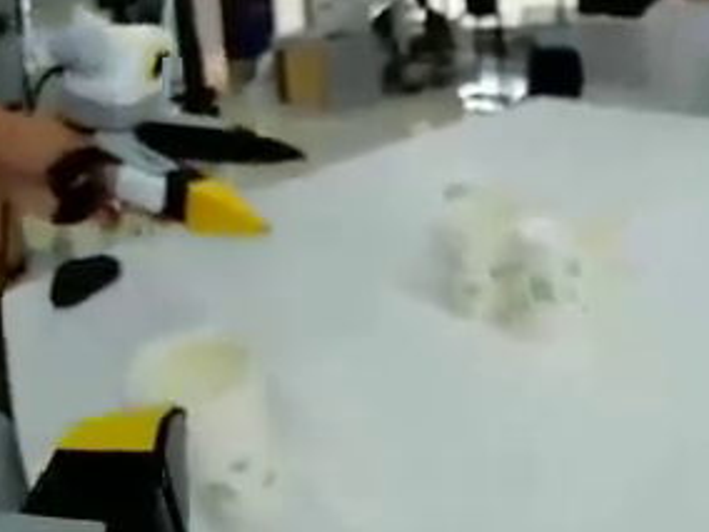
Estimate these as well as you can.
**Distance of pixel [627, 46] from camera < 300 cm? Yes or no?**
yes

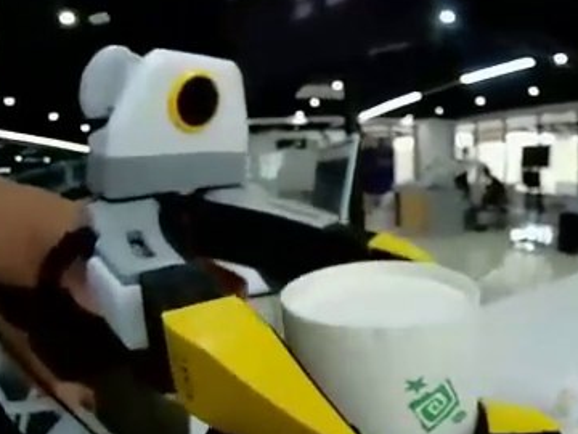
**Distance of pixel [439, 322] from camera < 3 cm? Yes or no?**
no

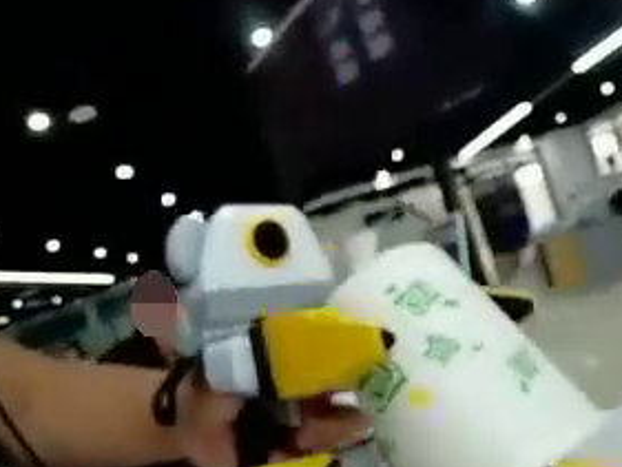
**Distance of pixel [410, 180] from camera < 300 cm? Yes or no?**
no

